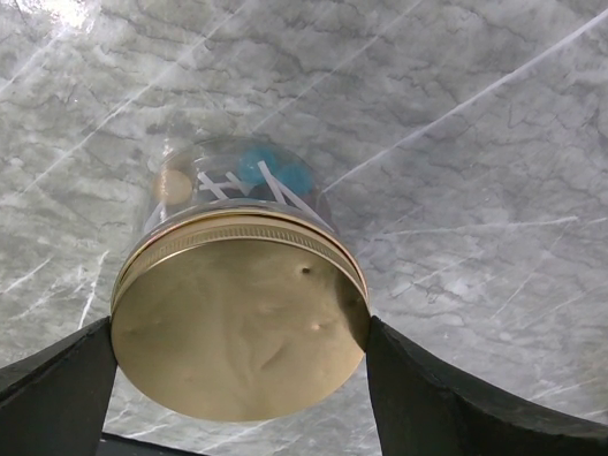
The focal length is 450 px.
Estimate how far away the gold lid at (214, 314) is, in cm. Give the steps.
True size ≈ 7.7 cm
Edges: (112, 314), (369, 314)
Size in the image = 369 - 112 = 257 px
Distance = focal length × true size / size in the image = 450 × 7.7 / 257 = 13.5 cm
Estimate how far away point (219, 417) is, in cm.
15.5
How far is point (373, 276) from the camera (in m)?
0.22
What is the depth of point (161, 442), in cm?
31.3
